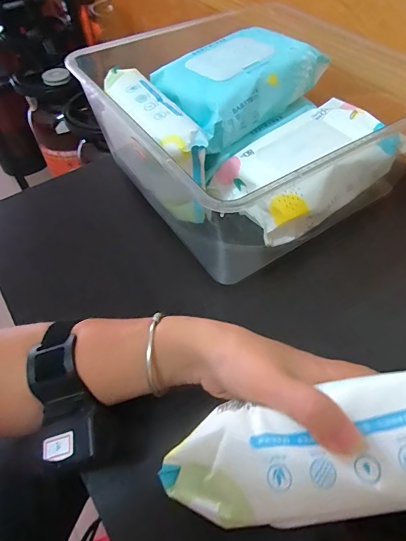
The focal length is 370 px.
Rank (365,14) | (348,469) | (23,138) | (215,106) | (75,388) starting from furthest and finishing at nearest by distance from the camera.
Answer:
(23,138) → (365,14) → (215,106) → (75,388) → (348,469)

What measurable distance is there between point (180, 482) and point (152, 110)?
319mm

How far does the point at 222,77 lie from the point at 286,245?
0.644 ft

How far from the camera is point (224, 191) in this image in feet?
1.408

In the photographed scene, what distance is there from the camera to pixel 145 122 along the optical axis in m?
0.362

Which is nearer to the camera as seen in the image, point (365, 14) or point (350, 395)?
point (350, 395)

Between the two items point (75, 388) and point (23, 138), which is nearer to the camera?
point (75, 388)

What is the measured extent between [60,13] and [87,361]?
1.397m

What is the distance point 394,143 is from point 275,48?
17.5cm

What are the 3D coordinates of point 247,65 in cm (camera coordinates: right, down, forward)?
(4.9, -22.7, 39.3)

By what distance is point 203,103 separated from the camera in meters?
0.383

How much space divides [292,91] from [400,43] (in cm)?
16.7

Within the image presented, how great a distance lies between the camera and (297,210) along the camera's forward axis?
1.193 feet

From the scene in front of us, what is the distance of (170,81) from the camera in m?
0.414

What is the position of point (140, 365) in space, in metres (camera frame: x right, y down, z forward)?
(-0.044, 0.066, 0.274)

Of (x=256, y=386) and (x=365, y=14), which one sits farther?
(x=365, y=14)

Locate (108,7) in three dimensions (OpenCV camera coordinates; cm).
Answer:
(-34.7, -96.1, 128.9)

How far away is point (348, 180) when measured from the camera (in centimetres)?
39.5

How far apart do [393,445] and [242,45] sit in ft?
1.397

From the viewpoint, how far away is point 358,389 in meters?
0.204

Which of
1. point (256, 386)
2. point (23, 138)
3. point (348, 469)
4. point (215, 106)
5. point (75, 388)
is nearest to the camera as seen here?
point (348, 469)

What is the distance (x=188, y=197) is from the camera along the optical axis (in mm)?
404

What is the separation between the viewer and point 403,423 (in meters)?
0.186
